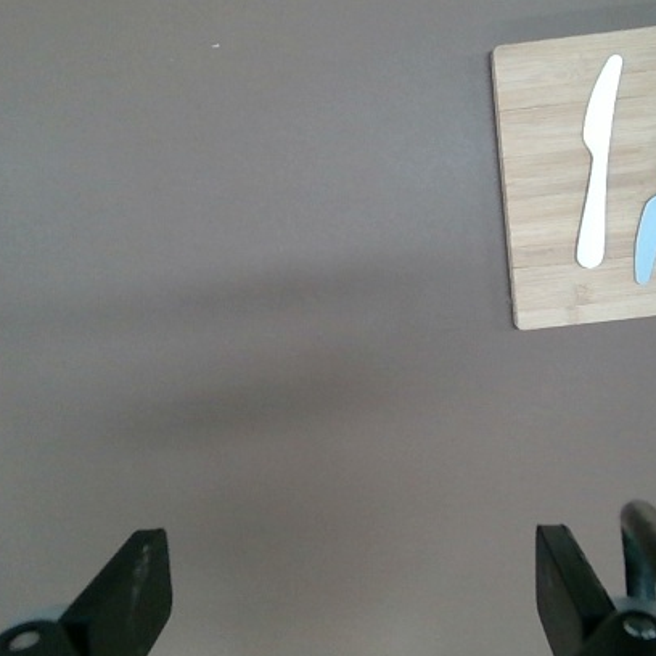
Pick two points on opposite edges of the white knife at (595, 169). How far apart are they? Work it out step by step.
True size ≈ 16.8 cm
Opposite edges: (586, 267), (606, 61)
Size in pixels = √((606 - 586)² + (267 - 61)²) = 207 px
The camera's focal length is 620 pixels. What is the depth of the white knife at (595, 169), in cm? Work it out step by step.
Distance from the camera = focal length × true size / size in pixels = 620 × 16.8 / 207 = 50.3 cm
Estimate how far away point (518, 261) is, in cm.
53.2
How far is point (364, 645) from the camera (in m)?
0.60
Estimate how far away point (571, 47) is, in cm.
50.1
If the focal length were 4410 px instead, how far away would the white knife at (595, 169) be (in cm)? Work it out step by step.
Distance from the camera = focal length × true size / size in pixels = 4410 × 16.8 / 207 = 357.9 cm
